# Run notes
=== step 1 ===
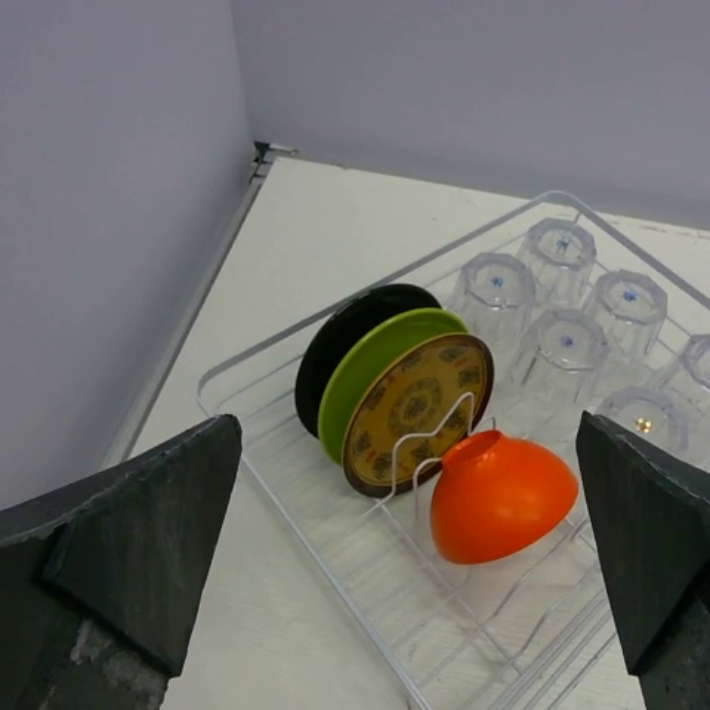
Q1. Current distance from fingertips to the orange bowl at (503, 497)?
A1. 9.6 inches.

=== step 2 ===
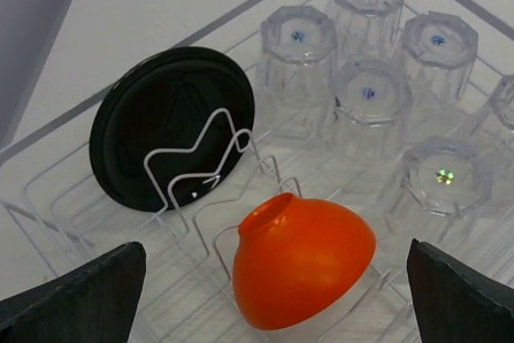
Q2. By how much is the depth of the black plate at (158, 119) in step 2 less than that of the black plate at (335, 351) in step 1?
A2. 3.2 inches.

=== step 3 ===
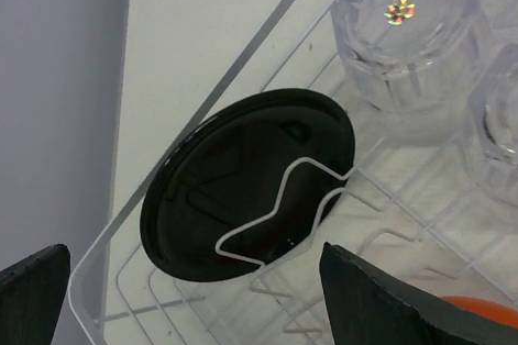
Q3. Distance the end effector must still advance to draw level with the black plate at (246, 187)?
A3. 3.8 inches.

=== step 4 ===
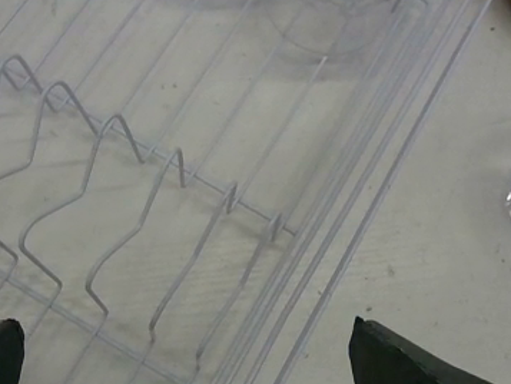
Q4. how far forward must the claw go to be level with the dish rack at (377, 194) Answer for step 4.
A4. 7.7 inches.

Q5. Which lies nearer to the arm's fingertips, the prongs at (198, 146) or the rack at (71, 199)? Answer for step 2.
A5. The prongs.

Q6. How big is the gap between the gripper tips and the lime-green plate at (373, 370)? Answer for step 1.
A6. 10.9 inches.

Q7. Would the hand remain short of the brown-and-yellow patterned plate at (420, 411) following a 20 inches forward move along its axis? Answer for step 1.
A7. No.

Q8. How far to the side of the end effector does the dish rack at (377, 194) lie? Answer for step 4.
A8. 4.6 inches right.

